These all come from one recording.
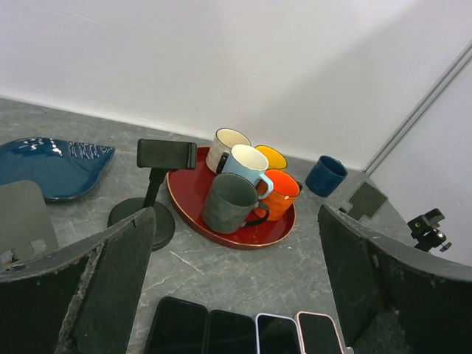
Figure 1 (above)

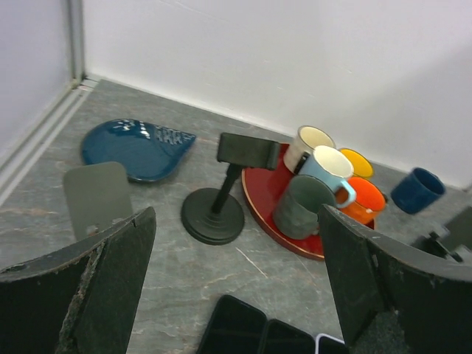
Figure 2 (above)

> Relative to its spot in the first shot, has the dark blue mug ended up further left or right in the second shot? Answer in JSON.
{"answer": "right"}
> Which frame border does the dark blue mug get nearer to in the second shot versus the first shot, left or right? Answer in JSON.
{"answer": "right"}
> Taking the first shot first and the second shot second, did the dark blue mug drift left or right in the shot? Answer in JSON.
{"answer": "right"}
